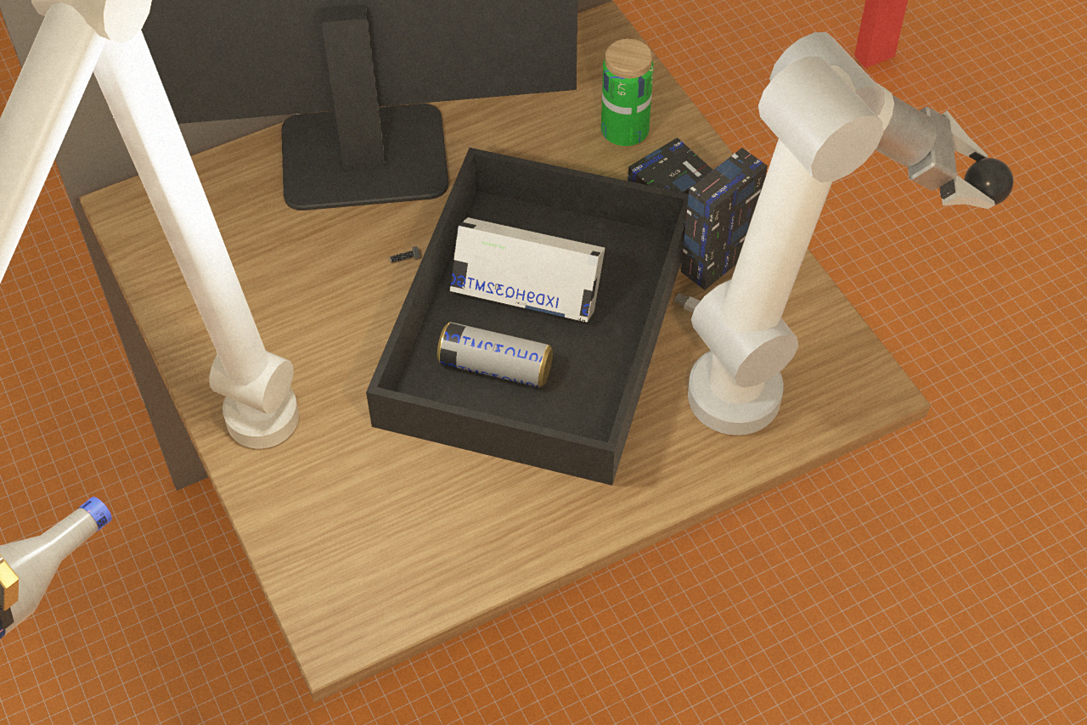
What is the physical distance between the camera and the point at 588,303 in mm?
2049

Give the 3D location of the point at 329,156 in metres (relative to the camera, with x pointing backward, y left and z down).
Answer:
(-2.238, 0.289, -0.278)

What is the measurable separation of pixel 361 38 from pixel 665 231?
18.28 inches

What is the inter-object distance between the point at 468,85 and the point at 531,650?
0.992m

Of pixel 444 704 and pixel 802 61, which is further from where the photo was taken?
pixel 444 704

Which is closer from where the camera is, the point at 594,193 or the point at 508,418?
the point at 508,418

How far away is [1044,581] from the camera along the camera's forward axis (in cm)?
276.0

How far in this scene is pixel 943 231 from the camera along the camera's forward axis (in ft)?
10.478

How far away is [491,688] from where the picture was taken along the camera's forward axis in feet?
8.714

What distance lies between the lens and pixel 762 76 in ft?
11.265

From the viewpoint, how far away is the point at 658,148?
2257mm

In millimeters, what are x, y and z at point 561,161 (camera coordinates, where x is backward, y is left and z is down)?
(-2244, -25, -272)

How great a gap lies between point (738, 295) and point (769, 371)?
0.402 feet

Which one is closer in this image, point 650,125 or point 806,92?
point 806,92

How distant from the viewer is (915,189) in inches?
128.13

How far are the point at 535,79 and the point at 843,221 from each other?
1210 mm

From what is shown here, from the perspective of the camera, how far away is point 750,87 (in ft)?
11.210
